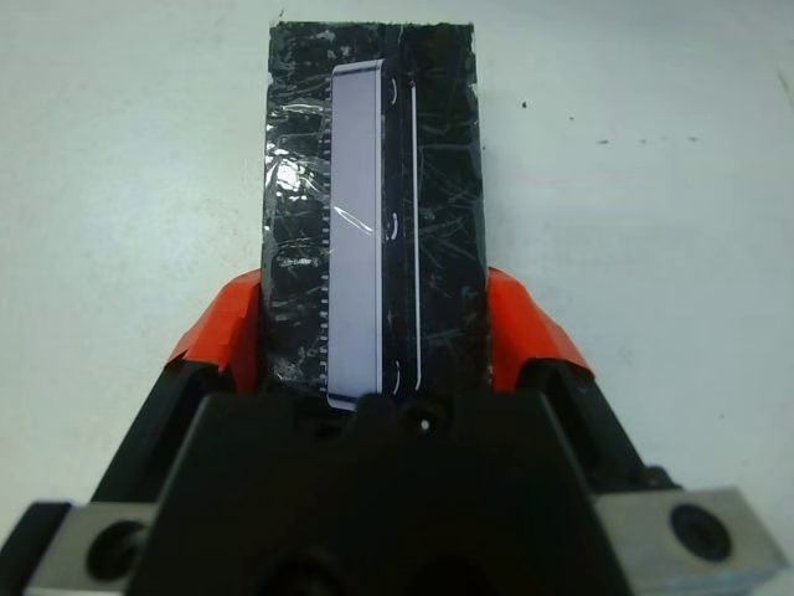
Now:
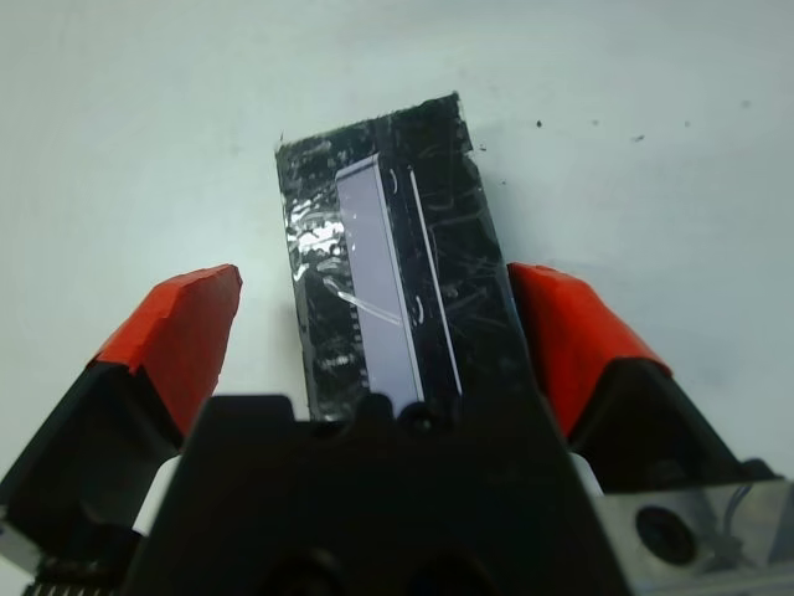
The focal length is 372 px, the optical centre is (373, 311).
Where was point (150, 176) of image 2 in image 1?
[93, 72]
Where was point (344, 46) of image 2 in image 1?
out of view
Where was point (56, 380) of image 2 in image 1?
out of view
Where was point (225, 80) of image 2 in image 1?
out of view
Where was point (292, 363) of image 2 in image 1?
hidden
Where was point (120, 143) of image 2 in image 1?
[62, 26]
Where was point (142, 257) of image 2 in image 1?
[64, 164]
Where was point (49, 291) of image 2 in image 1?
out of view
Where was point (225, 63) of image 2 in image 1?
out of view
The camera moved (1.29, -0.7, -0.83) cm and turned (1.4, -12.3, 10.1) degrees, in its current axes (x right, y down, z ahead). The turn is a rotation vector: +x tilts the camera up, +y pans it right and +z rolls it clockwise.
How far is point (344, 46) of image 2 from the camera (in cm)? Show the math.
Same point in image 1: out of view, so can't triangulate
Estimated depth ≈ 14.9 cm
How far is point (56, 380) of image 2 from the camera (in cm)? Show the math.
Same point in image 1: out of view, so can't triangulate
Estimated depth ≈ 14.2 cm
